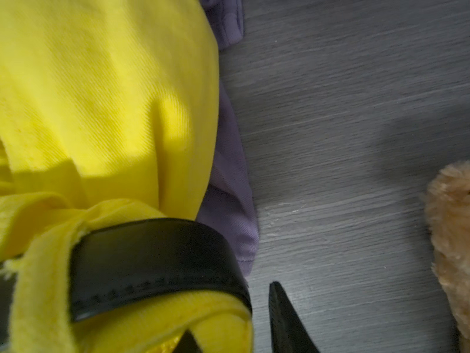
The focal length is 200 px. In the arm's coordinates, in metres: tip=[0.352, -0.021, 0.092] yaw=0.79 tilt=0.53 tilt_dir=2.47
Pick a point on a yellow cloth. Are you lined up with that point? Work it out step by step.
Yellow cloth: at (99, 106)
Where the gripper would land: (250, 290)
Offset right in the picture ~ -0.071 m
Offset up in the picture ~ 0.080 m
Picture right, in the arm's axes = (cos(yaw), sin(yaw)) = (cos(0.79), sin(0.79)) = (0.704, 0.710)
Picture up, in the arm's axes = (-sin(yaw), cos(yaw)) = (-0.710, 0.704)
Move = offset right * picture right + offset up * picture up = -0.071 * (0.704, 0.710) + 0.080 * (-0.710, 0.704) = (-0.107, 0.006) m
New position = tip + move = (0.352, -0.021) + (-0.107, 0.006) = (0.245, -0.015) m
Length of the move = sqrt((-0.107)**2 + 0.006**2) = 0.107 m
Lined up (within 0.02 m)? 0.107 >= 0.02, so no
